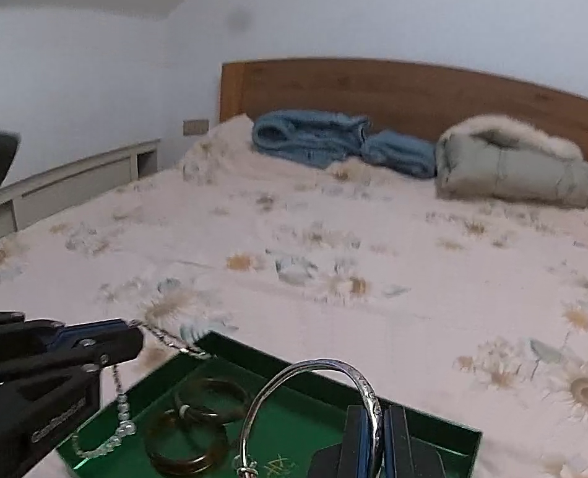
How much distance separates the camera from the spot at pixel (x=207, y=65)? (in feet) 6.1 feet
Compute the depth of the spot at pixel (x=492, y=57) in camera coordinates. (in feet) 4.4 feet
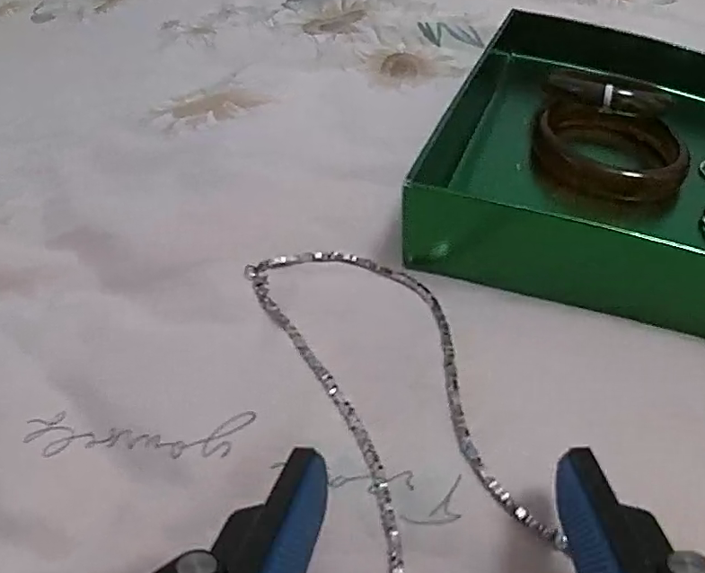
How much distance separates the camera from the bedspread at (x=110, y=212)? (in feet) 0.8 feet
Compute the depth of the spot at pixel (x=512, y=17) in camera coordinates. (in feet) 1.0 feet
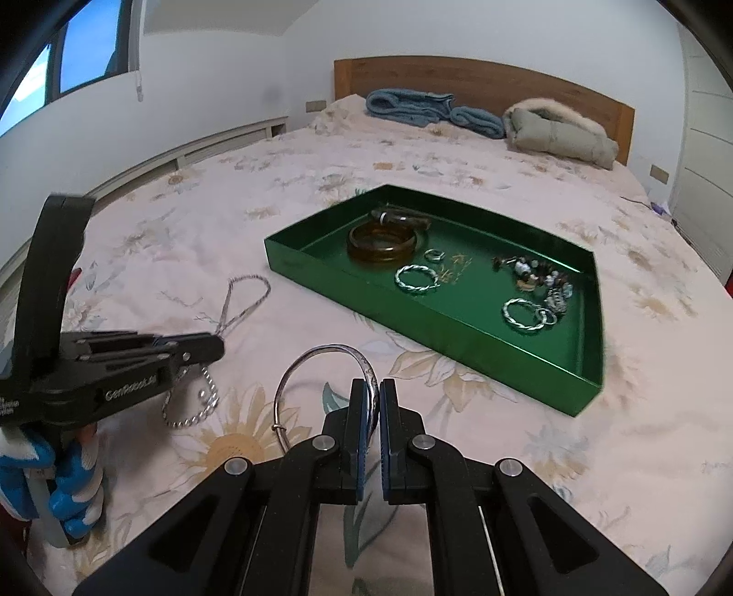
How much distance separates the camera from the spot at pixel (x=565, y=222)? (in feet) 1.3 feet
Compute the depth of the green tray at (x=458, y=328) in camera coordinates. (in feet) 0.6 feet
